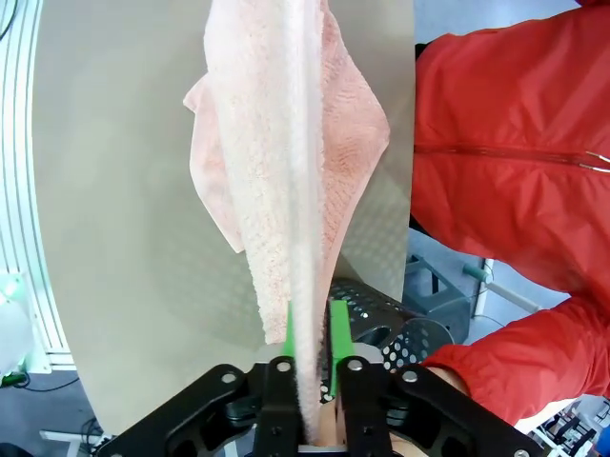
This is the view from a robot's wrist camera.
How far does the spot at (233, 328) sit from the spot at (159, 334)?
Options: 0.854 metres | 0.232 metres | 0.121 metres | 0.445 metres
0.121 metres
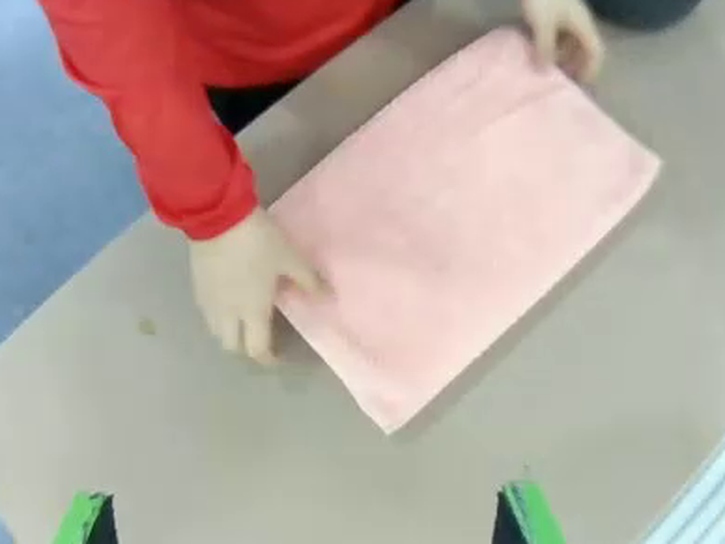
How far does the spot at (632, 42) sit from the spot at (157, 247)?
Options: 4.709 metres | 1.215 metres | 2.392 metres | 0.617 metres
0.617 metres
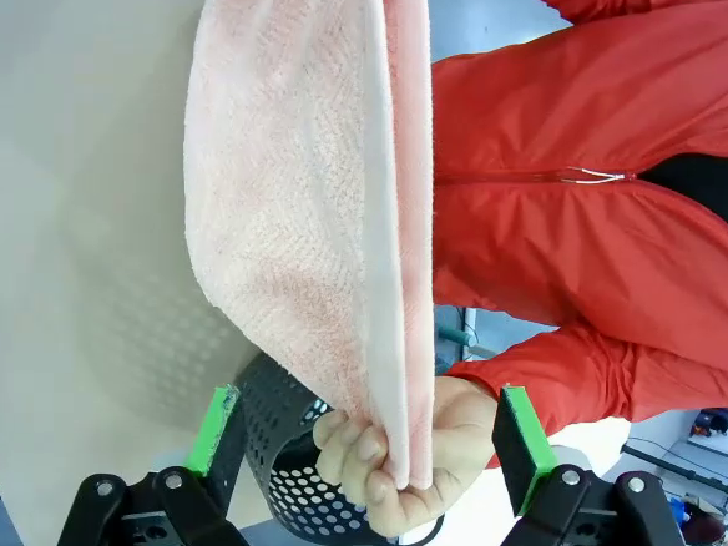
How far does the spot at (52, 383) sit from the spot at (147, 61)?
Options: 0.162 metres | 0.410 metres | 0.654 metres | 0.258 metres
0.410 metres
